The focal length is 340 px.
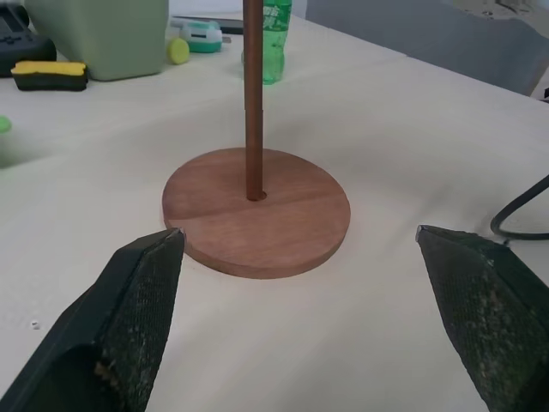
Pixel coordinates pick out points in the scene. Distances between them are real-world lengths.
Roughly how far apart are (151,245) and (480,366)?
0.255 feet

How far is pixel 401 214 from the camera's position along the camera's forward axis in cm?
27.9

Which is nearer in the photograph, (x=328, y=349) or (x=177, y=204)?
(x=328, y=349)

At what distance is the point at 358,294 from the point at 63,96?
0.38 meters

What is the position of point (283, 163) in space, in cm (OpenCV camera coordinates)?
(0.8, -3.8, 29.6)

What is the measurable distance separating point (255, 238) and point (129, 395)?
6.45 inches

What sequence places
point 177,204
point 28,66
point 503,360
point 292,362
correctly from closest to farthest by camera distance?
1. point 503,360
2. point 292,362
3. point 177,204
4. point 28,66

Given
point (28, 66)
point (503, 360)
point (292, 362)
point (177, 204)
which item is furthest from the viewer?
point (28, 66)

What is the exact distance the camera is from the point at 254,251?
21.7 centimetres

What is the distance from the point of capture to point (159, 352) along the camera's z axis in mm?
78

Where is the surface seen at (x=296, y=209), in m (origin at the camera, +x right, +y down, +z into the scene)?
(0.016, 0.001, 0.252)

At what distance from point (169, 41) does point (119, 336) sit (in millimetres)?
479

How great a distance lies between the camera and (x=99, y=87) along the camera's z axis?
1.321ft

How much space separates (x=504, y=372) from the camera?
0.07m

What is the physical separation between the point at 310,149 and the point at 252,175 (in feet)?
0.38

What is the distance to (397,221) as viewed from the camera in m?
0.27

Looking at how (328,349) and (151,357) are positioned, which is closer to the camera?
(151,357)

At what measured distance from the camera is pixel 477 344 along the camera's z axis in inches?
2.87

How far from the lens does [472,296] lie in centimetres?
7.5

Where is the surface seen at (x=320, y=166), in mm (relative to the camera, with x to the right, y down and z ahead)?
(43, -38, 320)

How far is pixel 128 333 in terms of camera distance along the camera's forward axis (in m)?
0.06

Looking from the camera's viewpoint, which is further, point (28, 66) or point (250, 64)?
point (28, 66)

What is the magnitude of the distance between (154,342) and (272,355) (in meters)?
0.11
